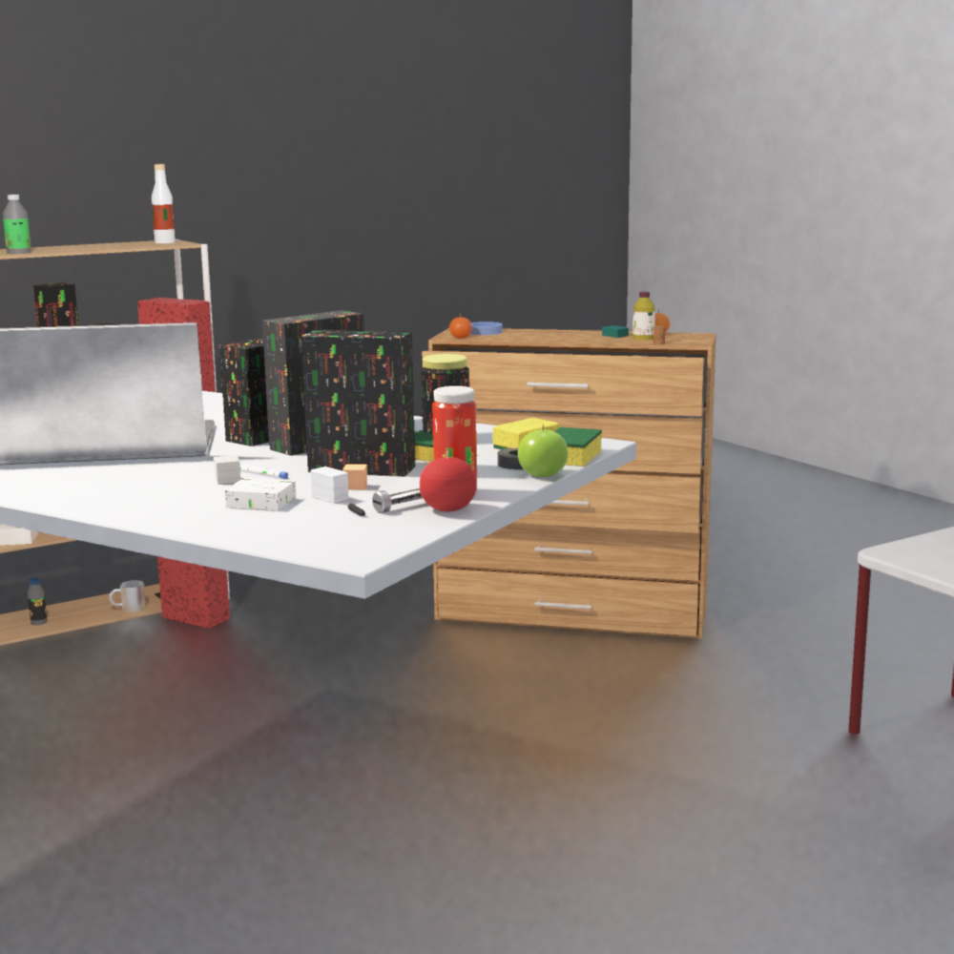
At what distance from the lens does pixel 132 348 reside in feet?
6.761

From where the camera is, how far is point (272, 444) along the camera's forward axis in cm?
217.2

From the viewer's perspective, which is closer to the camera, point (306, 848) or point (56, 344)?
point (56, 344)

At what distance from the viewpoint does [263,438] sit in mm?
2226

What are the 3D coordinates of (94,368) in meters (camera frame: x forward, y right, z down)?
(2.065, -0.601, -0.170)

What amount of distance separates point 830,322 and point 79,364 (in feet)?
13.458

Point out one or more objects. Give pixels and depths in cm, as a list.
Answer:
- pencil (264, 471): 201.6 cm
- jar (455, 425): 185.0 cm

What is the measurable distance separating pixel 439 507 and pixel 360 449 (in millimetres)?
260

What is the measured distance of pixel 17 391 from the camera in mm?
2063

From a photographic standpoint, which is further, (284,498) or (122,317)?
(122,317)

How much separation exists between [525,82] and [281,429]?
171.13 inches

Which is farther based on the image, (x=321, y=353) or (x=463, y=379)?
(x=463, y=379)

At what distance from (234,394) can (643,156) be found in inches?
181.11

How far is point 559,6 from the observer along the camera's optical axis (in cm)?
609.8

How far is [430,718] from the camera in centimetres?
331.5

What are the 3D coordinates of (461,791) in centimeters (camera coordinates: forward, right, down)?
(294.9, -3.5, 70.6)

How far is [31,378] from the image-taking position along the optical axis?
2058mm

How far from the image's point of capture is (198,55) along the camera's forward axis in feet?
17.242
